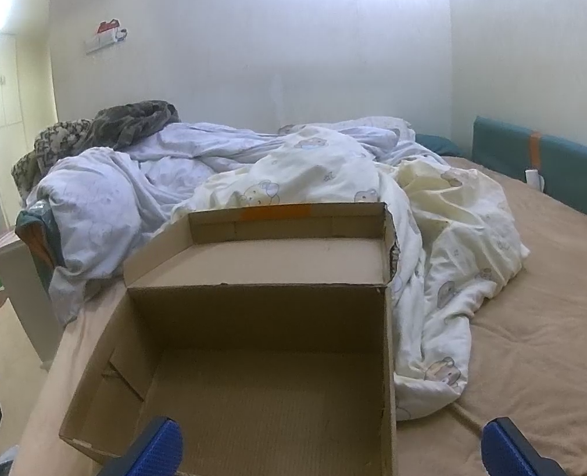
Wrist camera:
depth at the spot at pixel (x=555, y=342)	378 mm
farther one between the spot at pixel (x=207, y=75) and the spot at pixel (x=46, y=238)	The spot at pixel (x=207, y=75)
depth reading for the spot at pixel (x=450, y=56)	1692 mm
